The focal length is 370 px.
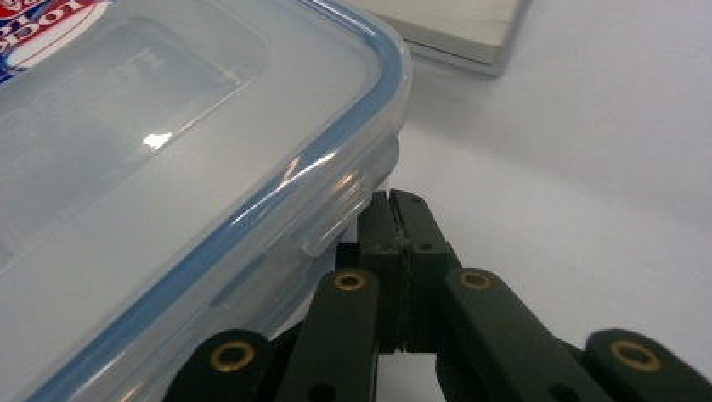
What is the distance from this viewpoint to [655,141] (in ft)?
0.477

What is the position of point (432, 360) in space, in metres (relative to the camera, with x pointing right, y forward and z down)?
(0.024, 0.116, 0.050)

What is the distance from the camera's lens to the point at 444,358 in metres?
0.074

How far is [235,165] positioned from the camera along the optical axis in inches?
5.80

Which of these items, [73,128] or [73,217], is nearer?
[73,217]

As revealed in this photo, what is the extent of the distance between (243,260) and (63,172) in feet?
0.406

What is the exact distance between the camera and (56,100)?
6.73 inches

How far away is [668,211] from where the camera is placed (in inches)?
5.21

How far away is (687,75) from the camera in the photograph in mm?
158

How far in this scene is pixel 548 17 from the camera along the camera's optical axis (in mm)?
179

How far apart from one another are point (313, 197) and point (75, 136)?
0.462 feet

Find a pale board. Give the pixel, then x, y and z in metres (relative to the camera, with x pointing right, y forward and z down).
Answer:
[473,29], at (0.051, 0.161, -0.075)

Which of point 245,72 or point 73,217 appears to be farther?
point 245,72

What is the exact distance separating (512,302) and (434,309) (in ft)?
0.056

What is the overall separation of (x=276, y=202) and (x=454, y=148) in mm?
93

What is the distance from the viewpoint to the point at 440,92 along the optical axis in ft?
0.538

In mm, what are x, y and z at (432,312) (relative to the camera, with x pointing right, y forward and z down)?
(16, 77, 23)
